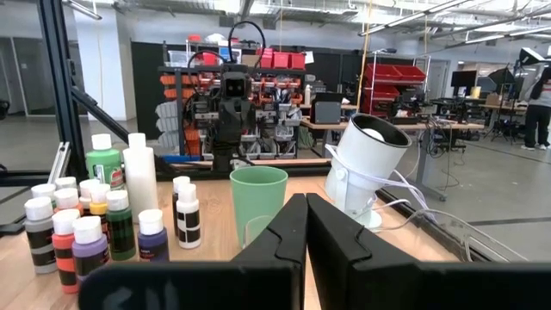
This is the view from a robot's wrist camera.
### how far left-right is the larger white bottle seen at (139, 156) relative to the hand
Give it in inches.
left by 9.8 inches

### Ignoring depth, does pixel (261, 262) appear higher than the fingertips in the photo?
no

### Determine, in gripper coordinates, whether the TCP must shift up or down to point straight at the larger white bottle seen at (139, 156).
down

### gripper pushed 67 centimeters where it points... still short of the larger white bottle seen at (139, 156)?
no

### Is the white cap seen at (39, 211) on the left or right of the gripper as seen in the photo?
left

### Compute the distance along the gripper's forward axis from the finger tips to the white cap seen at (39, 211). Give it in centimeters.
around 21.4 centimeters

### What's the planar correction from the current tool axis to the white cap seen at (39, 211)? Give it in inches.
left by 12.5 inches; down by 5.3 inches

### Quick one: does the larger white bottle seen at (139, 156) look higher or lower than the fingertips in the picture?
higher

